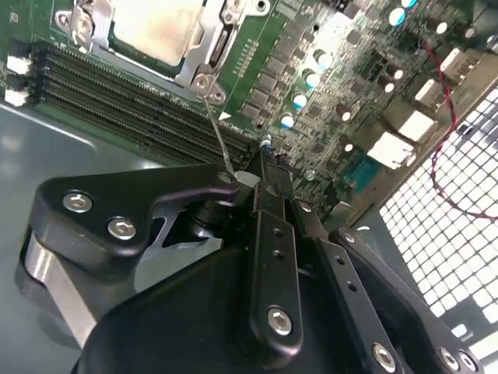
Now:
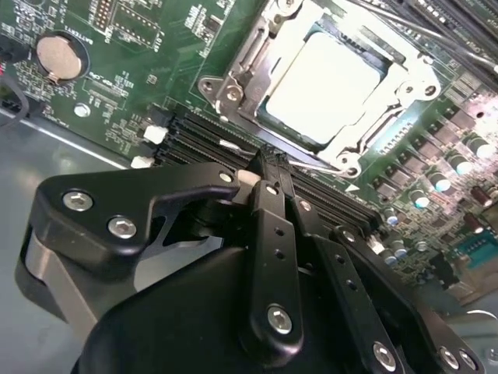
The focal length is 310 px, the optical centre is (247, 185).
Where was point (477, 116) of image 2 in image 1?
[314, 29]
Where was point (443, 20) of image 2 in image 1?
out of view
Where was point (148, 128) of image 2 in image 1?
[9, 59]
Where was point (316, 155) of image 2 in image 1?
[174, 80]
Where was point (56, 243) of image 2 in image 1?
on the gripper
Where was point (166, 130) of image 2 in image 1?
[29, 62]
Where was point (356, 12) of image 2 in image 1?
out of view
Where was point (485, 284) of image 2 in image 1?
[366, 203]
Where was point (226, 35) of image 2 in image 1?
out of view
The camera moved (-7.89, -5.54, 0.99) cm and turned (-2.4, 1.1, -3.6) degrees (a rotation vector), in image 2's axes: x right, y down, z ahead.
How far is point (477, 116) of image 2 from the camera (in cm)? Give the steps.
In image 1: (314, 29)
Lens distortion: small
Corrected for the turn = (314, 29) rotated by (2.4, -1.1, 3.6) degrees = (319, 18)
Disparity in x = 319 − 477 = -158 px
Pixels from centre = 319 − 247 = 72 px
Depth = (focal length × move right − pixels from centre × move ahead) ÷ disparity = (310 × (-7.89) − 72 × 0.99) ÷ (-158) = (-2445.9 − 71.28) ÷ (-158) = -2517.18 ÷ (-158) = 15.9 cm
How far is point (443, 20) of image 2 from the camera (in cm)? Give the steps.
In image 1: out of view, so can't triangulate
Estimated depth ≈ 13.1 cm
